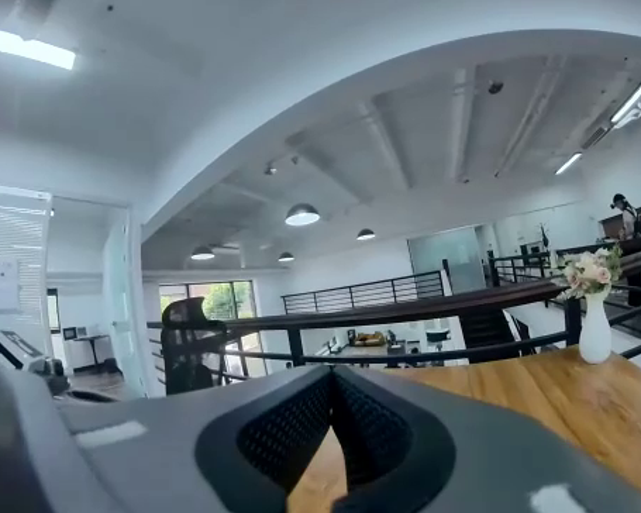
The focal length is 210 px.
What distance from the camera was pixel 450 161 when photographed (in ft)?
14.21

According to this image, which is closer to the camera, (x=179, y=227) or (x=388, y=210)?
(x=179, y=227)

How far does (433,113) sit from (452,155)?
1577 millimetres

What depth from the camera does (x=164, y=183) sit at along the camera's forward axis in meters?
2.02

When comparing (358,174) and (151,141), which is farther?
(358,174)

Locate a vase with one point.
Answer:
(595, 327)

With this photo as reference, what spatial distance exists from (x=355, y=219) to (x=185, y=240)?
4.93m

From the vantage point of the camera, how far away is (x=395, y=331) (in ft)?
18.10

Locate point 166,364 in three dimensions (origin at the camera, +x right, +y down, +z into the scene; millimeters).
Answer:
(-923, 635, 1033)

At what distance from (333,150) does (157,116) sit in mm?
2954

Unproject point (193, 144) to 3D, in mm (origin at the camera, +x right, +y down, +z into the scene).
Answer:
(-1214, -1067, 1739)

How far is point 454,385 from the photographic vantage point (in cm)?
49.3

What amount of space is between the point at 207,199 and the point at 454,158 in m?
5.69

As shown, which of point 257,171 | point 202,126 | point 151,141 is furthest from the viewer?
point 257,171

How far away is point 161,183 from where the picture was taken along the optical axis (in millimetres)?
2079

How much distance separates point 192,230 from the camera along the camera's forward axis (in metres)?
5.25

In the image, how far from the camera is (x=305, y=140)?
3.39 metres

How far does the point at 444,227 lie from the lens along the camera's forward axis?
5420mm
